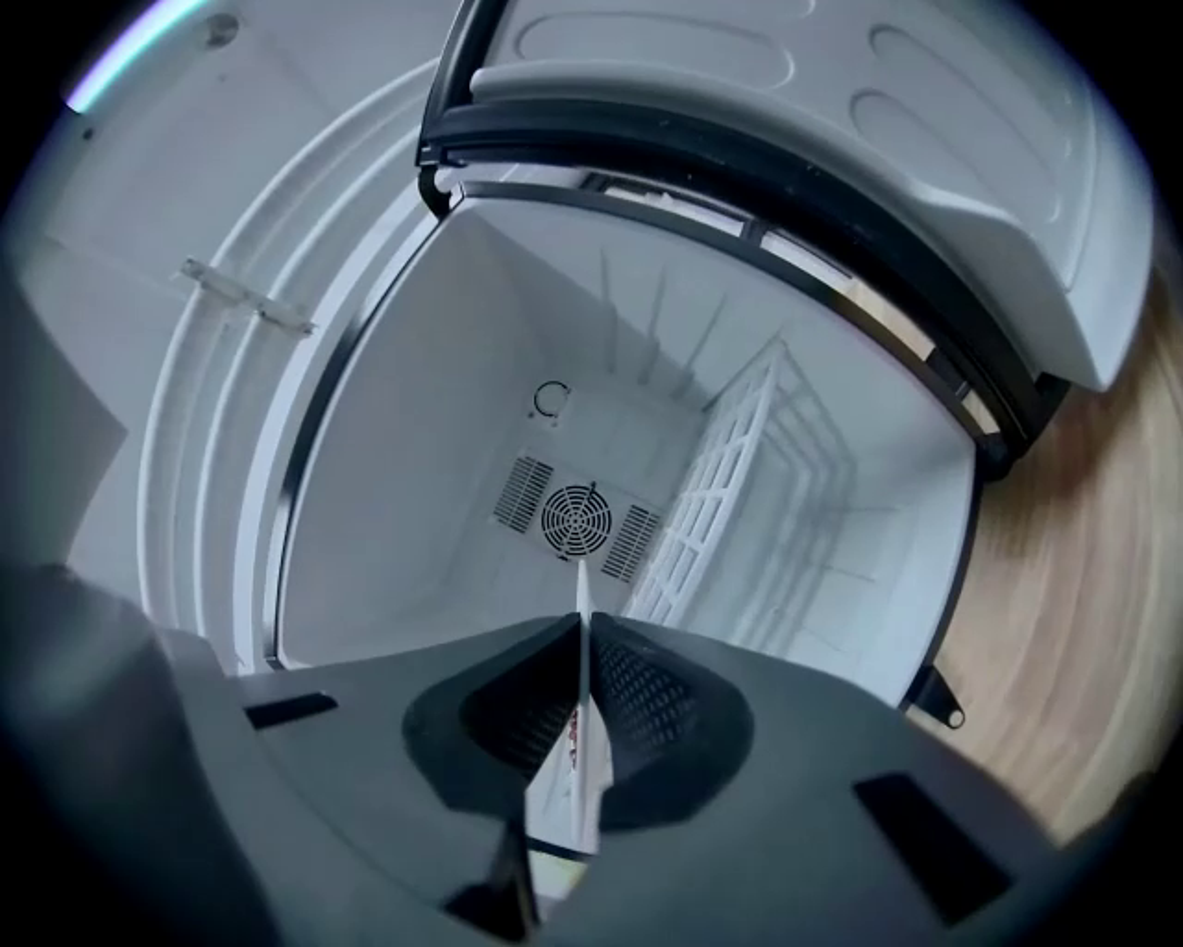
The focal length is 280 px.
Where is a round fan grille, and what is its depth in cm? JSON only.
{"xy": [575, 520], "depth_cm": 32.1}
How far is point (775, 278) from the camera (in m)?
0.117
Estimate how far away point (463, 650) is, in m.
0.071
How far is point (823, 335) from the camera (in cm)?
12.7
